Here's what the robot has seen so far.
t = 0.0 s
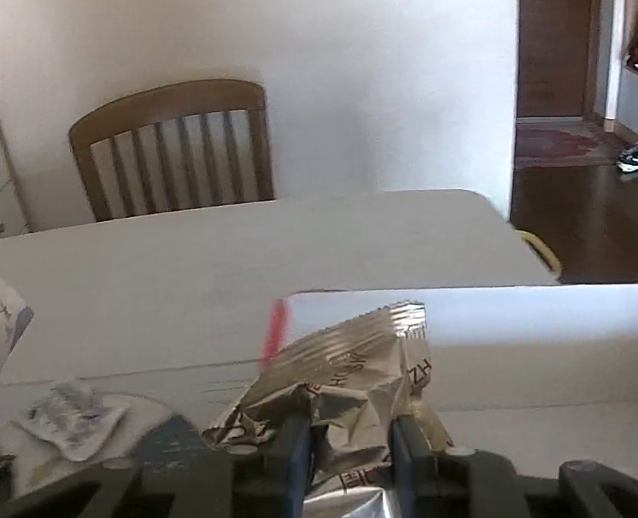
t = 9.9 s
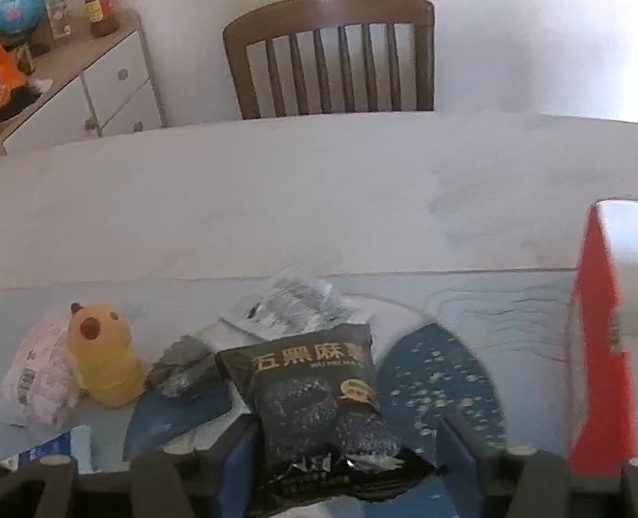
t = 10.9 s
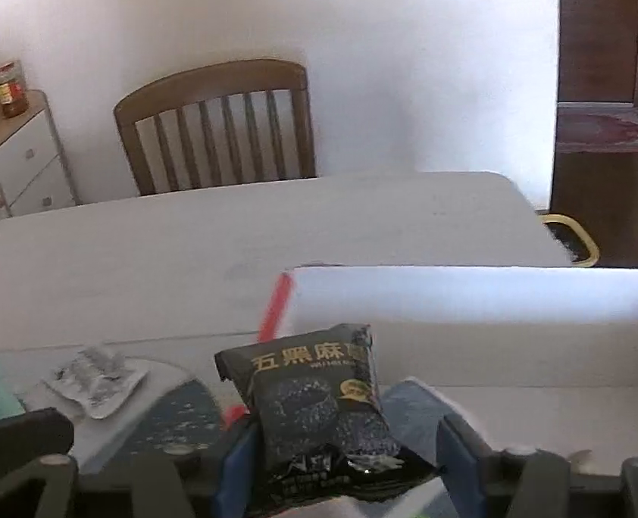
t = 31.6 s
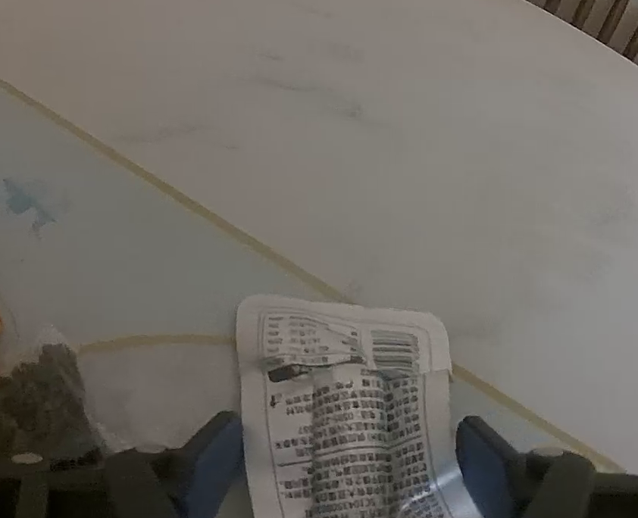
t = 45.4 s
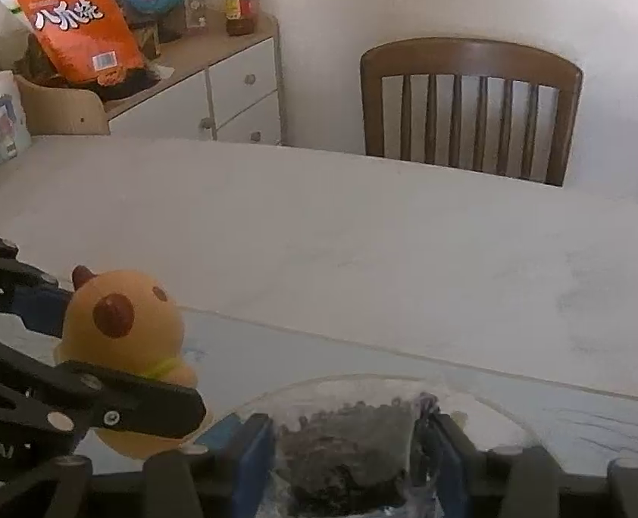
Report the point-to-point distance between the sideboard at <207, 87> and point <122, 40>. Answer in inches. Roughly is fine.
10
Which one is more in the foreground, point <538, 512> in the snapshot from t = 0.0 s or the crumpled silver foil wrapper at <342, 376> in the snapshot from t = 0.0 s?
point <538, 512> in the snapshot from t = 0.0 s
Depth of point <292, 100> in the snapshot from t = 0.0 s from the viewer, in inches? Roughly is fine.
50
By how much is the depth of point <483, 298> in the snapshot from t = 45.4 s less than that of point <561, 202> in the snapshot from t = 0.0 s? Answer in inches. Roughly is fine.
70
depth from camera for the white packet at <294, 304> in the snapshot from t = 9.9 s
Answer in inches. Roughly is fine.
16
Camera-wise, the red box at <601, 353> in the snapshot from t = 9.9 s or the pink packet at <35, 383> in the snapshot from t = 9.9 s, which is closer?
red box
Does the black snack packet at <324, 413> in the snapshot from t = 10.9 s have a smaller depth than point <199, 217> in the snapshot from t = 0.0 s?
yes
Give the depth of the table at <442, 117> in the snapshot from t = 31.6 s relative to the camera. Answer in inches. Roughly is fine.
11
